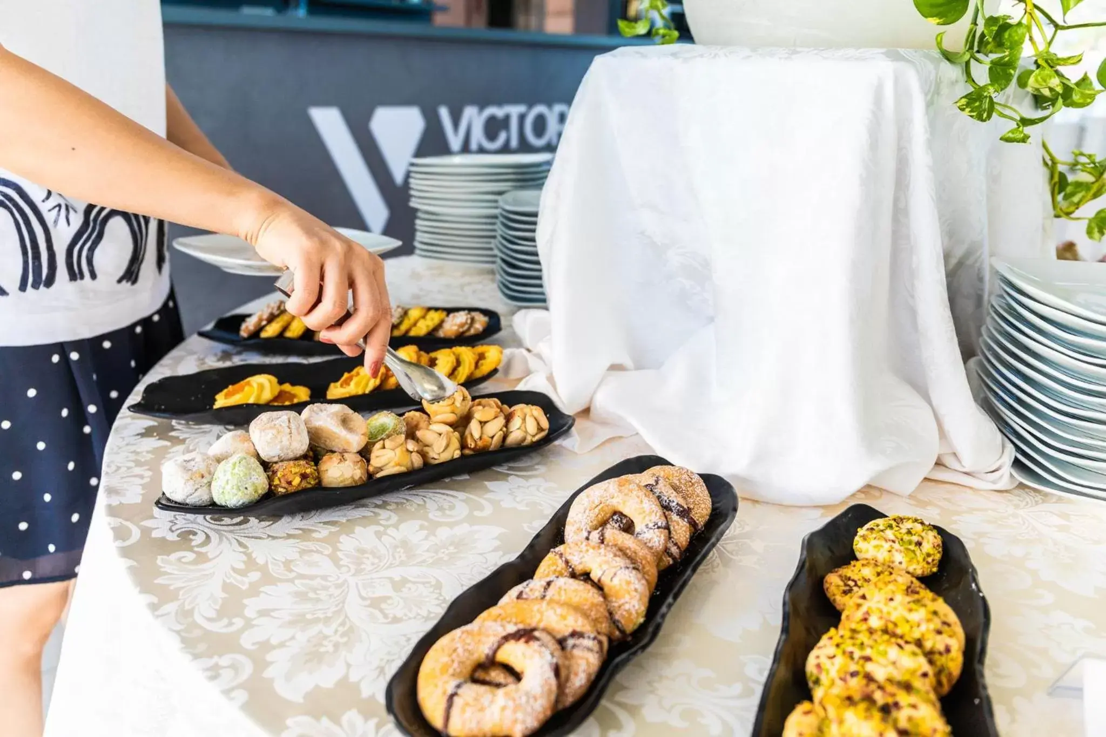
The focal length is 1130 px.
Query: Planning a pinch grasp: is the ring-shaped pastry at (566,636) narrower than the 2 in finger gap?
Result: no
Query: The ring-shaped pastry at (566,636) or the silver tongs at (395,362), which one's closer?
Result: the ring-shaped pastry
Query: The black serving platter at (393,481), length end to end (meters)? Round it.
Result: 0.39 m
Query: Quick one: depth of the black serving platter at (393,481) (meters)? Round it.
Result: 1.04 m
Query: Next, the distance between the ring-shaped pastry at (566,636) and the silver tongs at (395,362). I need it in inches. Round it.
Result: 18 in
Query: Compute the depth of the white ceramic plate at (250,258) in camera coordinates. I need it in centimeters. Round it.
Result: 132 cm
